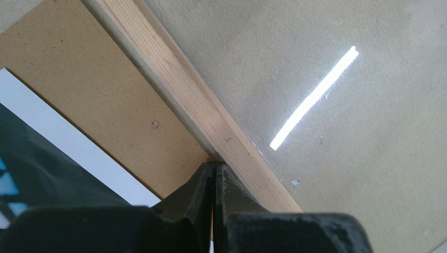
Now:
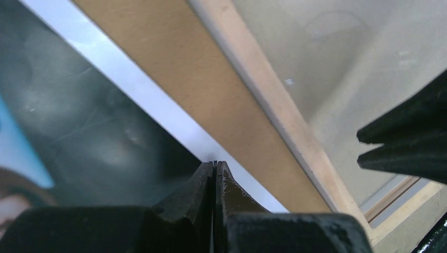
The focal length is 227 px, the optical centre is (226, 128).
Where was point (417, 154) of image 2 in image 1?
moved
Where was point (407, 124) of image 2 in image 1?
moved
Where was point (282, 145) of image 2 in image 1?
hidden
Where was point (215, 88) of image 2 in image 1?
hidden
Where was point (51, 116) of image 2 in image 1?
hidden
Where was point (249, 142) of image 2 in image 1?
hidden
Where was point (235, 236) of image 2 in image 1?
on the gripper
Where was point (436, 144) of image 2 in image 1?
out of view
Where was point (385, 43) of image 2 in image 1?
[394, 141]
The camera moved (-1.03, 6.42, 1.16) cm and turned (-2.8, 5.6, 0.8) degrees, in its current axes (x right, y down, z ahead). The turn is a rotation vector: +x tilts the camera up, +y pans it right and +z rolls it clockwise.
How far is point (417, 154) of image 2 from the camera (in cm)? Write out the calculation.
Match in image 1: it moved, so can't triangulate
Estimated depth ≈ 9.4 cm
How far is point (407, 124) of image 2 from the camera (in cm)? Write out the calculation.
Match in image 1: it moved, so can't triangulate
Estimated depth ≈ 10.9 cm
